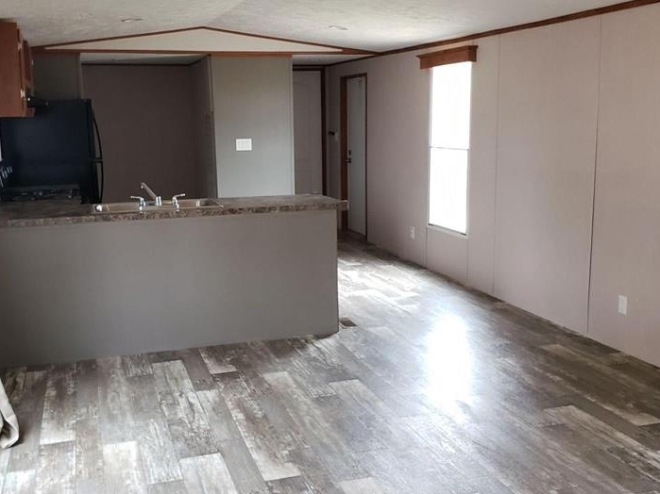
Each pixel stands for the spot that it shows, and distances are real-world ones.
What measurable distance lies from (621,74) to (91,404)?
364 centimetres

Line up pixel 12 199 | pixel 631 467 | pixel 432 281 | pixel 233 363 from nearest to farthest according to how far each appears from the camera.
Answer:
pixel 631 467
pixel 233 363
pixel 12 199
pixel 432 281

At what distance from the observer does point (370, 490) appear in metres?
3.11

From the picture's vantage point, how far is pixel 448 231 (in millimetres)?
6930

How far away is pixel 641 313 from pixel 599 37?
1.74 m

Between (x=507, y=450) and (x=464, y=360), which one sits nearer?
(x=507, y=450)

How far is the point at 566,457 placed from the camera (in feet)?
11.1

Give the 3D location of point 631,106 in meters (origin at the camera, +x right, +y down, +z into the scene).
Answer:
(1.81, -0.85, 4.63)

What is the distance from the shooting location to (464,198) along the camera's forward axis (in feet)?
22.1

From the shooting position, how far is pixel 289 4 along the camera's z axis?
5.37m

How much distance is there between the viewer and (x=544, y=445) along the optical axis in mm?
3510

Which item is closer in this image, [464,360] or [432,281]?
[464,360]

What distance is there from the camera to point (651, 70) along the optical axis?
4.45 meters

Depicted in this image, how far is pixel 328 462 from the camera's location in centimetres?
336

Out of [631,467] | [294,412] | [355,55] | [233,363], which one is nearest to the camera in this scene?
[631,467]

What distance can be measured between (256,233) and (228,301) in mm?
484

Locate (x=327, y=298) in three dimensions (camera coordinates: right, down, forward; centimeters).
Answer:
(-2, 35, 523)

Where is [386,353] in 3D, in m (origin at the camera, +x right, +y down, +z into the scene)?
(0.36, 0.67, 4.85)

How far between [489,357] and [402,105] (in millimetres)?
3537

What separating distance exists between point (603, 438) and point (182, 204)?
120 inches

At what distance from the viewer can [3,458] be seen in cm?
337

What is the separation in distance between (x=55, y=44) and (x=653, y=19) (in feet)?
16.5

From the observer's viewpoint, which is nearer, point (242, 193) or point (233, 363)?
point (233, 363)
